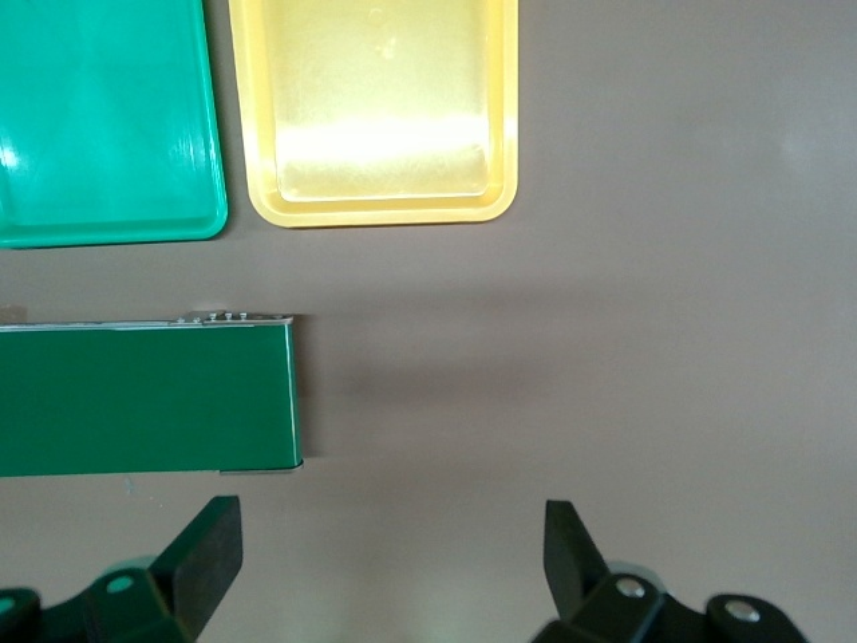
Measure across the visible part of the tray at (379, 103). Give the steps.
Real size ≈ 26.3 cm
Opposite edges: (241, 113), (516, 113)
Size in the image = 516 - 241 = 275 px
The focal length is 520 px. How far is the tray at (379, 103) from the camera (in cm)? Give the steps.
Depth = focal length · real size / size in the image = 520 · 26.3 / 275 = 49.7 cm
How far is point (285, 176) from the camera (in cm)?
52.7
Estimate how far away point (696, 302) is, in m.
0.574
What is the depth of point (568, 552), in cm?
12.0
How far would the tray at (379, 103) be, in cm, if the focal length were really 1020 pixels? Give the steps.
Depth = focal length · real size / size in the image = 1020 · 26.3 / 275 = 97.5 cm
